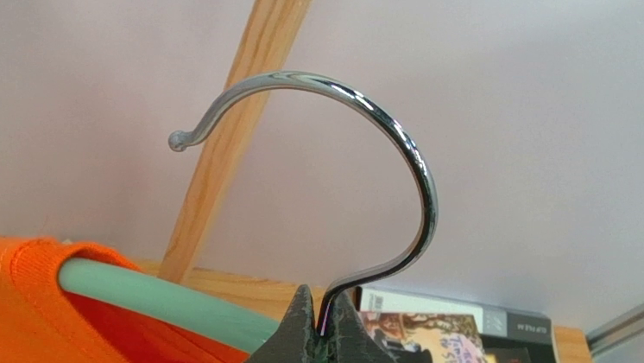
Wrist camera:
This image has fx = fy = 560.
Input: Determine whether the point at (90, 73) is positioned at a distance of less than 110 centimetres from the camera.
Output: Yep.
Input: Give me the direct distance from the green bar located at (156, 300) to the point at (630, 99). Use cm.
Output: Around 47.5 centimetres, point to point.
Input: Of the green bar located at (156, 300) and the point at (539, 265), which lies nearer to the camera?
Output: The green bar located at (156, 300) sits closer.
